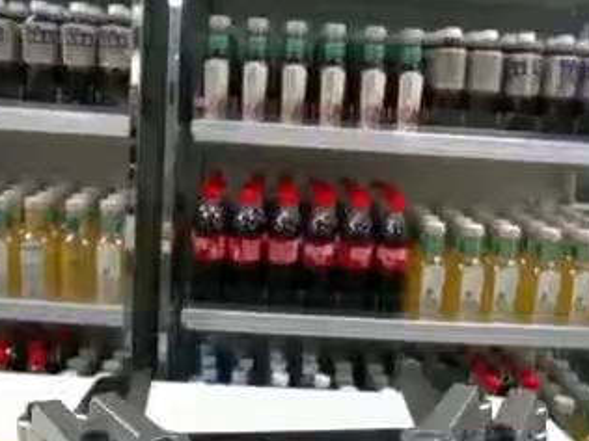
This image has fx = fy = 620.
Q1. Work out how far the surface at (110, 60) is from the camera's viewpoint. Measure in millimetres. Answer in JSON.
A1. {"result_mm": 1181}

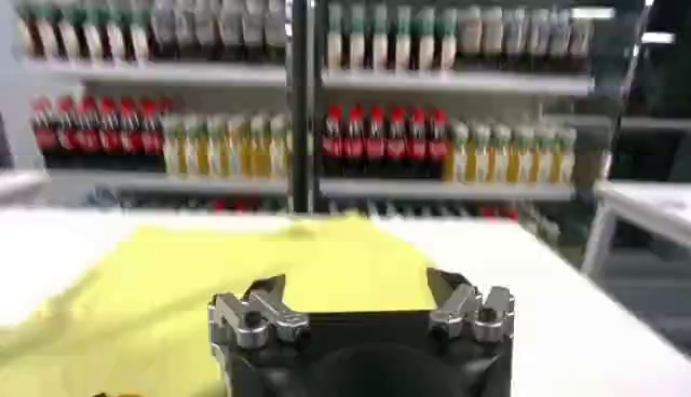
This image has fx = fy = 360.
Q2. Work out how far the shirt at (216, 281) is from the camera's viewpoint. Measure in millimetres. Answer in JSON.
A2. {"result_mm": 351}

